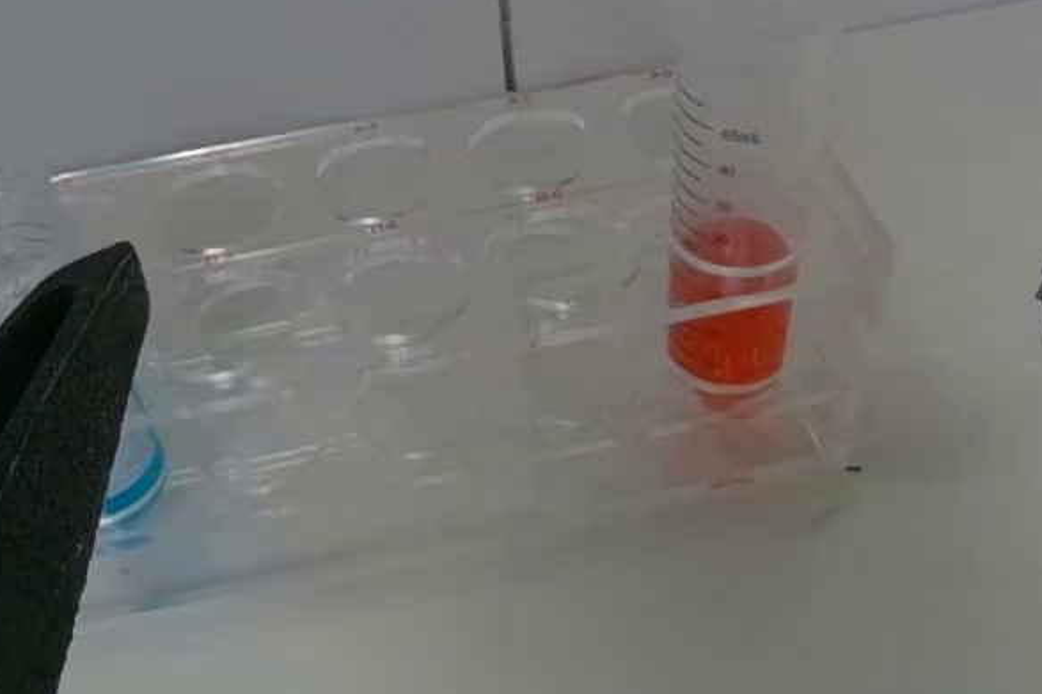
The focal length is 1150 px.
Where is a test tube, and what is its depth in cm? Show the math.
Pixel: (753, 215)
Edge pixels: (673, 191), (812, 189)
Apparent size = sqrt((812 - 673)**2 + (191 - 189)**2) = 139 px
Real size ~ 2.7 cm
Depth = focal length * real size / apparent size = 1150 * 2.7 / 139 = 22.3 cm
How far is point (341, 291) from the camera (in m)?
0.334
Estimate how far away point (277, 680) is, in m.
0.266
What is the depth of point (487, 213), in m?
0.353
